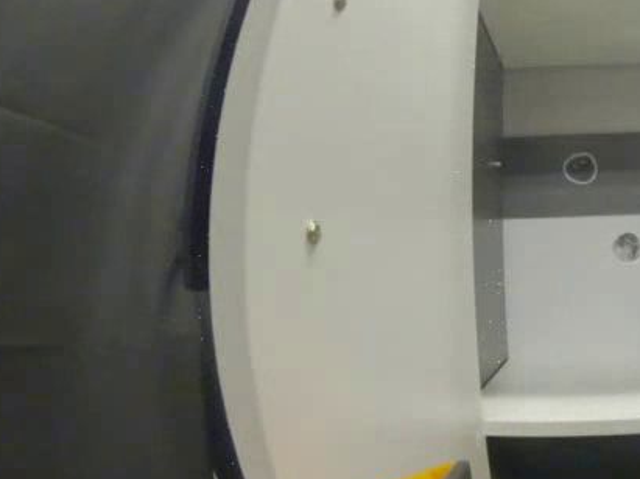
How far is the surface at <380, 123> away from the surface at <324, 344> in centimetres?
Close to 12.6 cm.
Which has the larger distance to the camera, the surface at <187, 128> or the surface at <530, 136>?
The surface at <187, 128> lies farther out.
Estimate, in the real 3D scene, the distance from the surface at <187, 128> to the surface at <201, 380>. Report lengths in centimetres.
Somewhere around 61.9 cm.
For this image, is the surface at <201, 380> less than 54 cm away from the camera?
no
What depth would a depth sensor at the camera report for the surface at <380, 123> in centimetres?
Roughly 24.6 cm.
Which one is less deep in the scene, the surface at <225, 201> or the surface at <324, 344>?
The surface at <225, 201> sits closer.
